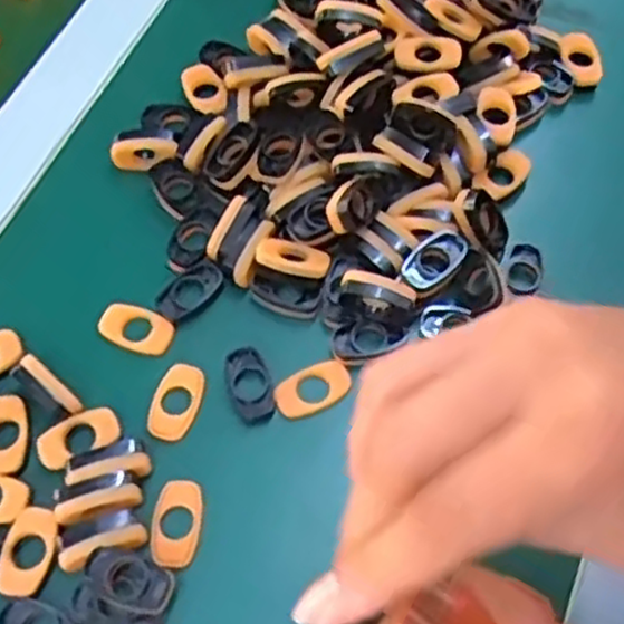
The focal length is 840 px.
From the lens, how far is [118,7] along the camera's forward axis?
0.470 metres

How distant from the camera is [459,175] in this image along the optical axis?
392 millimetres

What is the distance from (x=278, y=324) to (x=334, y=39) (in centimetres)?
14.4

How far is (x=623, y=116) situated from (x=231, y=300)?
0.375m

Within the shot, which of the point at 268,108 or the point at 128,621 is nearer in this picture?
the point at 128,621

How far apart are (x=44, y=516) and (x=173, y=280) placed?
11.3cm

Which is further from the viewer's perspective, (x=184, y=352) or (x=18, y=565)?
(x=184, y=352)

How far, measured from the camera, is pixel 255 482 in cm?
35.0

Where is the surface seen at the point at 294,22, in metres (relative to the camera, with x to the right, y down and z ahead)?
(-0.009, -0.150, 0.429)

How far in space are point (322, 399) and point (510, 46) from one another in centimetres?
20.4

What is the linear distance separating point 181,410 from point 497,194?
178 millimetres

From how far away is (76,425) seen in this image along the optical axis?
354mm

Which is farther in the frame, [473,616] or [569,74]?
[569,74]

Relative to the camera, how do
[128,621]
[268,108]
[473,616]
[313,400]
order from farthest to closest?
1. [268,108]
2. [313,400]
3. [128,621]
4. [473,616]

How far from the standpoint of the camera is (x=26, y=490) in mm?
344

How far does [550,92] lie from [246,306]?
0.193 meters

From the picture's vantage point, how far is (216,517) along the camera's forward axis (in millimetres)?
344

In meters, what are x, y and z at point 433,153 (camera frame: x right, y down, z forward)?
(0.058, -0.075, 0.393)

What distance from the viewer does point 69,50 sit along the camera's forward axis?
45.9cm

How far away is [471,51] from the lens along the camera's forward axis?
17.14 inches

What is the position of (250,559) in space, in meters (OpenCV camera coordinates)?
(-0.024, 0.097, 0.338)

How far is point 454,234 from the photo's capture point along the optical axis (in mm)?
373

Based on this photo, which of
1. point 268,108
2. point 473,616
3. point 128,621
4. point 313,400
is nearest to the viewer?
point 473,616
